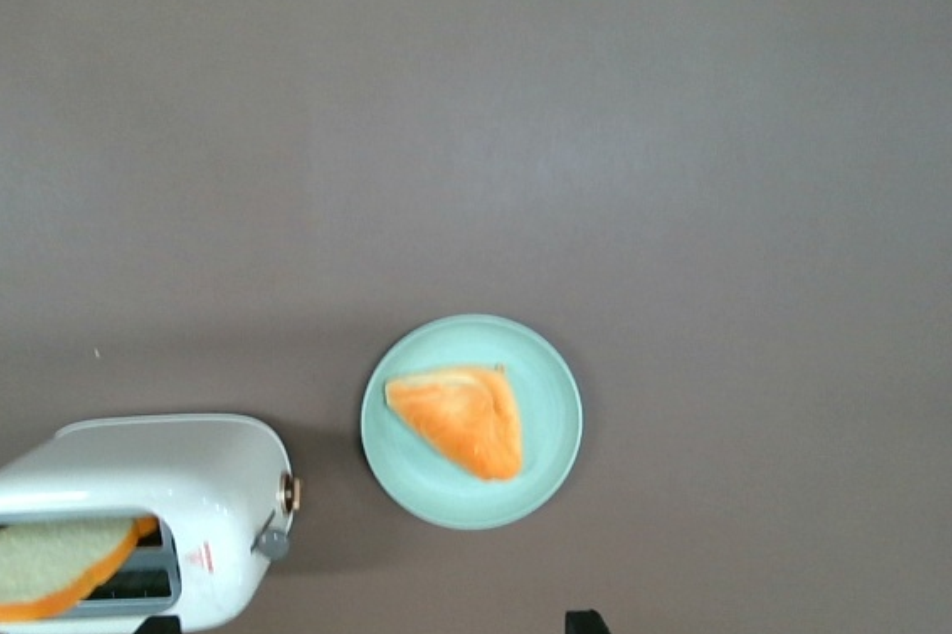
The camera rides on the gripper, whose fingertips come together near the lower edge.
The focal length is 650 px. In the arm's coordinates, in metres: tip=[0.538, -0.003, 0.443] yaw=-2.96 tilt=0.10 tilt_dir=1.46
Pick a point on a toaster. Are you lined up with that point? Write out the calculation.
Toaster: pixel (217, 483)
Where the gripper would land: (426, 335)
Gap right in the picture: about -0.151 m
Gap up in the picture: about -0.088 m
Picture right, in the arm's axes = (cos(yaw), sin(yaw)) = (cos(-2.96), sin(-2.96)) = (-0.984, -0.181)
Picture up, in the arm's axes = (-sin(yaw), cos(yaw)) = (0.181, -0.984)
Move = gap right * picture right + gap up * picture up = -0.151 * (-0.984, -0.181) + (-0.088) * (0.181, -0.984) = (0.133, 0.114) m
Goal = tip + move = (0.538, -0.003) + (0.133, 0.114) = (0.671, 0.111) m
Length of the move = sqrt(0.133^2 + 0.114^2) = 0.175 m
Lined up (within 0.02 m)? 0.175 >= 0.02, so no
